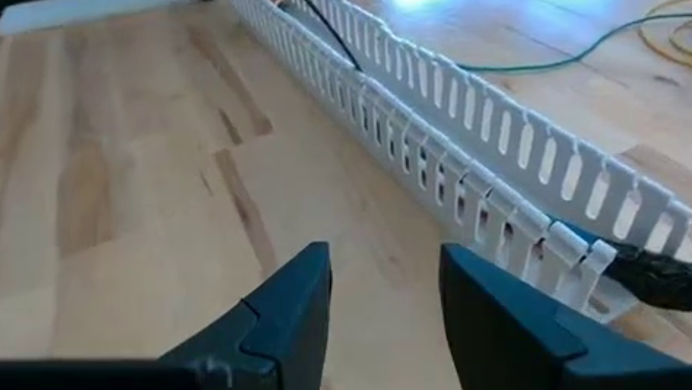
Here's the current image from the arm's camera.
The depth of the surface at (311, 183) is 26.2 cm.
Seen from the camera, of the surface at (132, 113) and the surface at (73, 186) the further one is the surface at (132, 113).
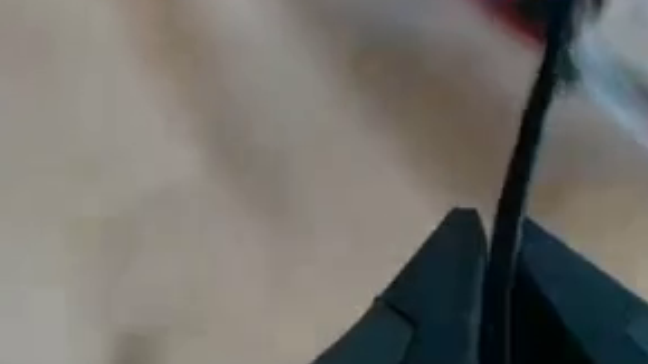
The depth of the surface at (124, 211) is 20.3 cm.
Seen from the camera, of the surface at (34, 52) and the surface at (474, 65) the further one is the surface at (34, 52).
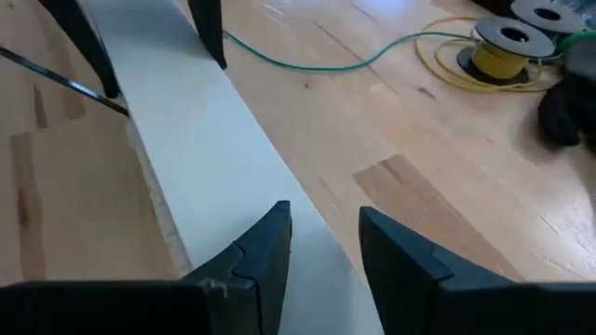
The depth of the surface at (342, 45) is 28.7 cm.
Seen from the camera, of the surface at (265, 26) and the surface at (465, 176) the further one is the surface at (265, 26).
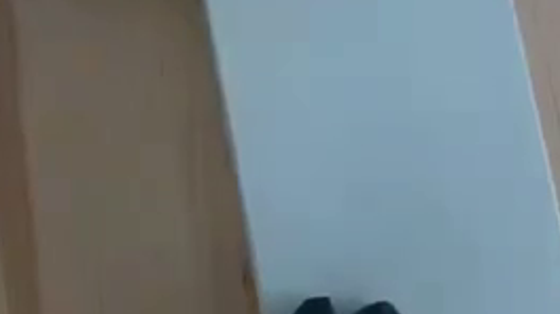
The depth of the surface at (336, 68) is 10.5 cm.
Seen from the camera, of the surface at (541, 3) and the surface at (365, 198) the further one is the surface at (541, 3).
